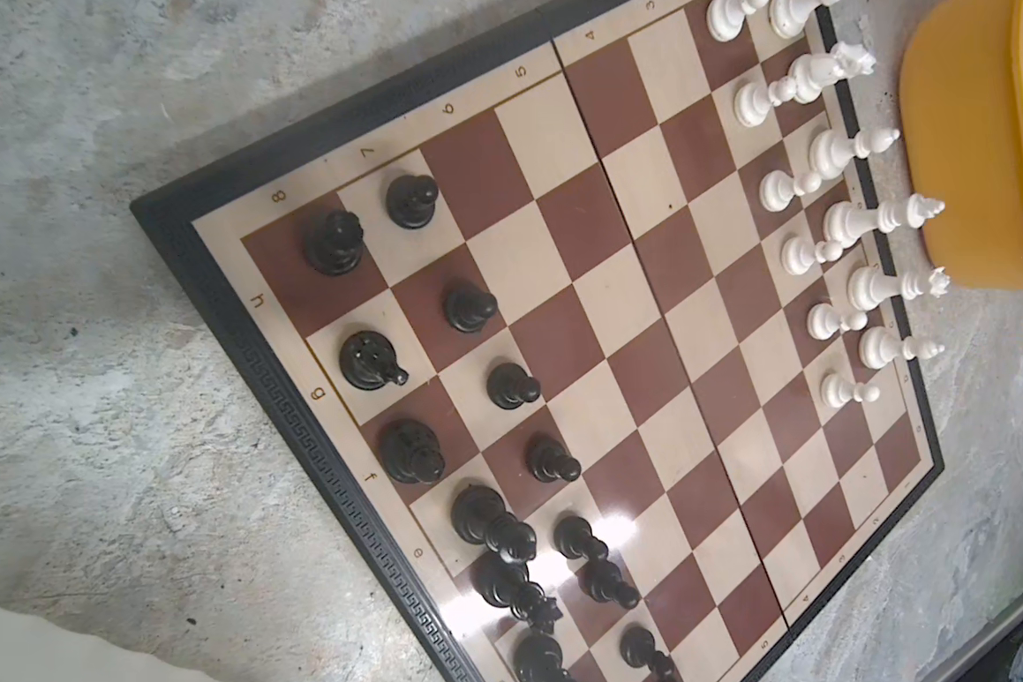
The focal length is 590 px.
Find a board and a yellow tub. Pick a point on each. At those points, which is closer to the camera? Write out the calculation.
Board: at (584, 147), depth: about 22.3 cm
Yellow tub: at (990, 136), depth: about 28.2 cm
Depths: 22.3 < 28.2
Closer: board
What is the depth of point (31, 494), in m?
0.174
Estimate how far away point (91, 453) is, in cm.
17.9
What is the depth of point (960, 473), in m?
0.382
